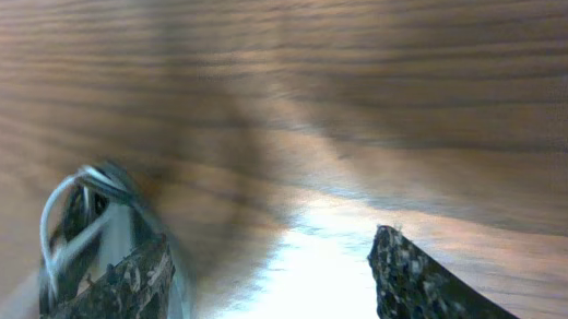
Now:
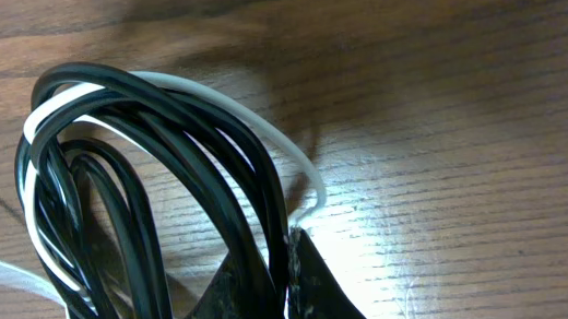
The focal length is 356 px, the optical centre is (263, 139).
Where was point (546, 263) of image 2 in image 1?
out of view
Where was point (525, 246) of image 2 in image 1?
out of view
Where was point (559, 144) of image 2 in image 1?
out of view
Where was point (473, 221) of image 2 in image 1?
out of view
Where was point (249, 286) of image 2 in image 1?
on the gripper
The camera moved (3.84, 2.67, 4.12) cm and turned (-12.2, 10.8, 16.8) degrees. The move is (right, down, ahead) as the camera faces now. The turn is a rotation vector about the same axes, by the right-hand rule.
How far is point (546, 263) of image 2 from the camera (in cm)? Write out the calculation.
Same point in image 1: out of view, so can't triangulate
Depth by eye ≈ 12.3 cm
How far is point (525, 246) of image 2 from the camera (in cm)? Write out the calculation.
Same point in image 1: out of view, so can't triangulate
Depth by eye ≈ 12.2 cm
